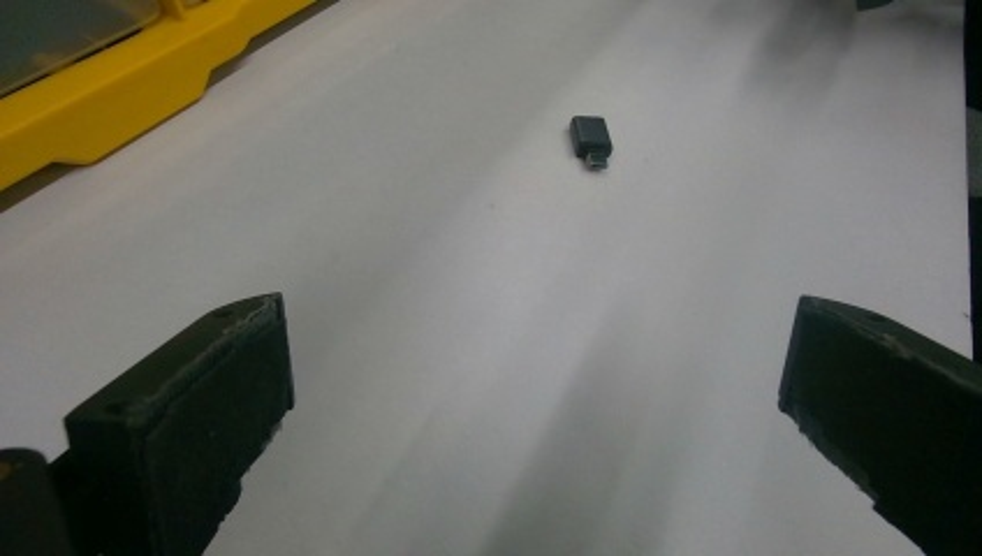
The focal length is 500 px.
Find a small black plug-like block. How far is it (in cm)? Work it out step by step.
Position in the image: (587, 126)
Endpoints: (573, 142), (610, 142)
Size in the image = 610 - 573 = 37 px
Real size ≈ 1.5 cm
Distance from the camera = focal length · real size / size in the image = 500 · 1.5 / 37 = 20.3 cm
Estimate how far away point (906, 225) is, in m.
0.21
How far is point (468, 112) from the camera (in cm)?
22.0
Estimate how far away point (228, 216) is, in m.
0.17
